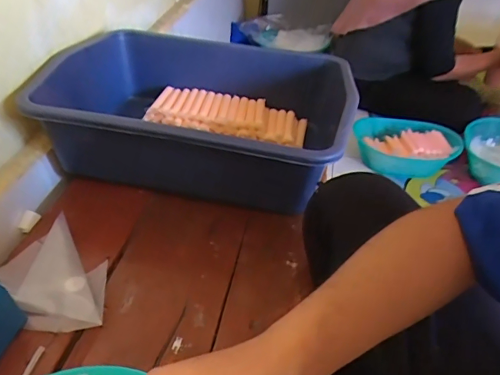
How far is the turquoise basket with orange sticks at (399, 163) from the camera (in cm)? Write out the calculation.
Edges: (353, 133), (463, 144)
Physical size ≈ 33.9 cm
Size in the image = sqrt((463 - 353)^2 + (144 - 133)^2) = 111 px
Focal length ≈ 440 px
Distance = focal length * physical size / size in the image = 440 * 33.9 / 111 = 134.4 cm
